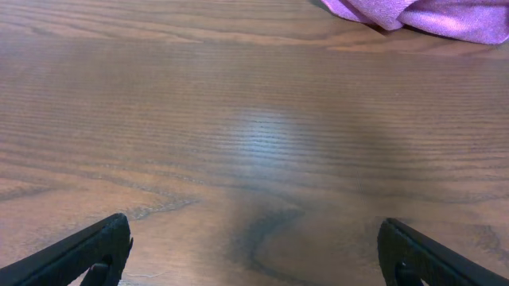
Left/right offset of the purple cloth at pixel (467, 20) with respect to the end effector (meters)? 0.22 m right
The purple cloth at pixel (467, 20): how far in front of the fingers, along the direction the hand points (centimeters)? 22 cm
